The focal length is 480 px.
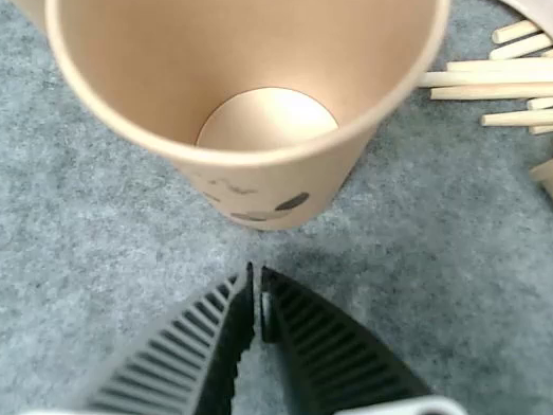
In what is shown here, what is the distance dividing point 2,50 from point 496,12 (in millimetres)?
186

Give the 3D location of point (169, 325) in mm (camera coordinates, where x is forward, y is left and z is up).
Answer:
(102, 22, -25)

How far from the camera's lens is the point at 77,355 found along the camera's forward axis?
0.165m

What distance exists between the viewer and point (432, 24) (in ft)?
0.273

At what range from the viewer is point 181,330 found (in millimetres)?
101

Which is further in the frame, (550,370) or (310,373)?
(550,370)

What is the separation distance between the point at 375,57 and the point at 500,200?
7.3 cm

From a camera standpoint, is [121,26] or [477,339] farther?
[477,339]

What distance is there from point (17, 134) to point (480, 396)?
18.3 centimetres

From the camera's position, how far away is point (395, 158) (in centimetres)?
16.5

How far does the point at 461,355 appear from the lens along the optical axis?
157 mm

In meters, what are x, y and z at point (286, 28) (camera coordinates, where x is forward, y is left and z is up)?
(0.144, -0.003, 0.054)

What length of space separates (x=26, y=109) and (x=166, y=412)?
13.9cm

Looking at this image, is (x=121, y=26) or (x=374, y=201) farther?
(x=374, y=201)

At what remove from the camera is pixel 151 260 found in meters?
0.167

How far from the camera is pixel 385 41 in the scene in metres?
0.116

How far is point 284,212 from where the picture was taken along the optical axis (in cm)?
12.7

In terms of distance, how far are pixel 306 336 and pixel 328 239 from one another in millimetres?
64

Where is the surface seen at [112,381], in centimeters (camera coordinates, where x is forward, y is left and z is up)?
(8.9, 3.0, -3.1)

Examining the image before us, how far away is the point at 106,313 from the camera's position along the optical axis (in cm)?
16.6
